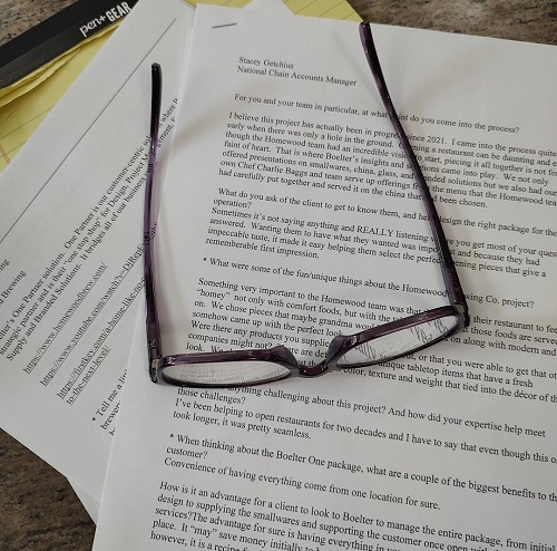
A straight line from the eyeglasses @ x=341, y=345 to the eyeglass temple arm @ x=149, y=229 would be 101 millimeters long.
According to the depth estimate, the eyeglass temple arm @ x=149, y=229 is 460 millimeters from the camera.
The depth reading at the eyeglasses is 431 millimeters.
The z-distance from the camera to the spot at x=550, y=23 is 488 millimeters.
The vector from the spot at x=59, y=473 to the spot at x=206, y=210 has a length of 130 millimeters.
